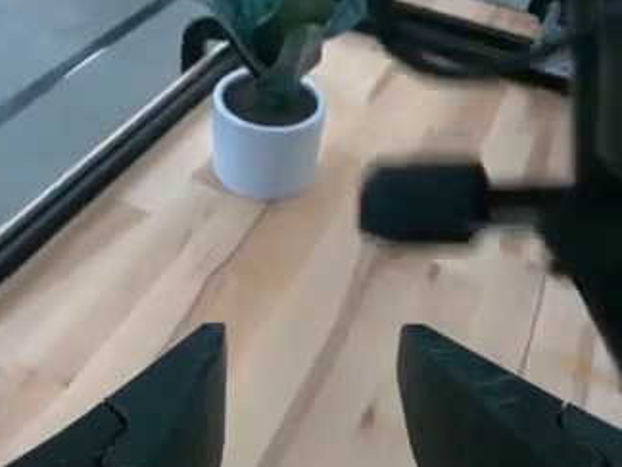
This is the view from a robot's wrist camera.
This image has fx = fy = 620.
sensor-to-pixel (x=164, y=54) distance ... 239.2 cm
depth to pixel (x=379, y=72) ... 70.5 cm
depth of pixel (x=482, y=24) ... 77.7 cm
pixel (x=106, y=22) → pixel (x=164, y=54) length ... 35.2 cm
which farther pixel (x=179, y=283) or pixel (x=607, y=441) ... pixel (x=179, y=283)
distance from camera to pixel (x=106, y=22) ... 252.0 cm
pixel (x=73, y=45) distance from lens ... 237.5 cm
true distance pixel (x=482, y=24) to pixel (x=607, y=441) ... 78.1 cm
